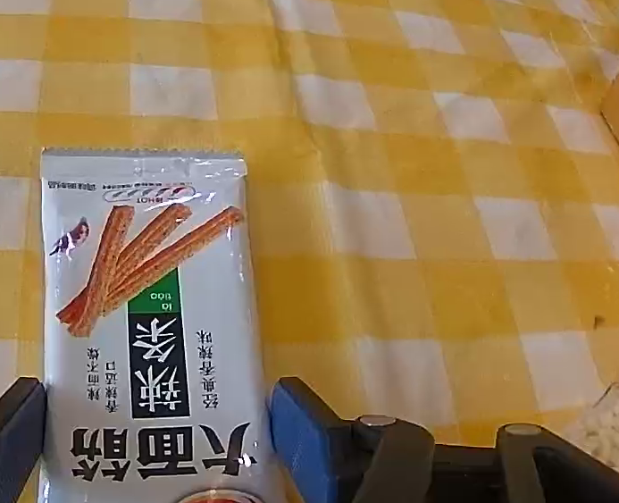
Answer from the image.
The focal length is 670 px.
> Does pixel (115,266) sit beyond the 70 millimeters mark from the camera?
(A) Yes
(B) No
A
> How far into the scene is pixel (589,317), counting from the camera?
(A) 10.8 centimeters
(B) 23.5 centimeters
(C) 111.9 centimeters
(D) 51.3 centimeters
B
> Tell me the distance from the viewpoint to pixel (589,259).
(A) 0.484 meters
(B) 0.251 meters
B
